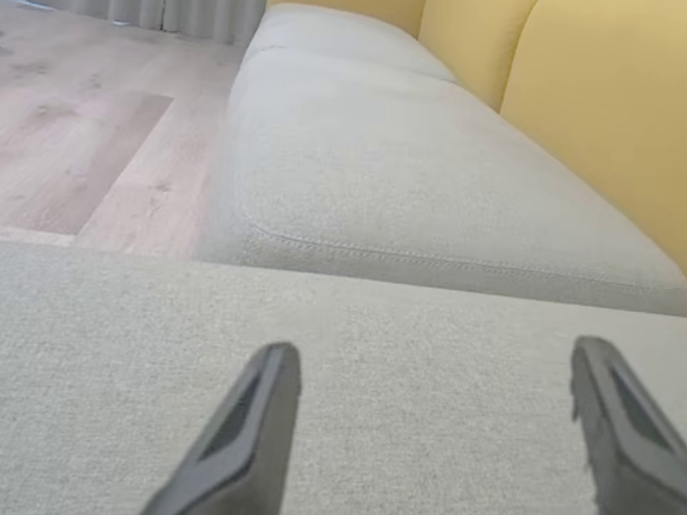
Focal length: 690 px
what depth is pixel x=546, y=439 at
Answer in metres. 0.352 m
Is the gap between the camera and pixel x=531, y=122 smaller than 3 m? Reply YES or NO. YES
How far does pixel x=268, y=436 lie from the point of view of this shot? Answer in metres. 0.089 m
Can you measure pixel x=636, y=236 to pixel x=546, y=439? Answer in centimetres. 59.1 cm
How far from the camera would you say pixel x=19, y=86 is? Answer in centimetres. 225.1 cm
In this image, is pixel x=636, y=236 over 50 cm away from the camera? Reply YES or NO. YES
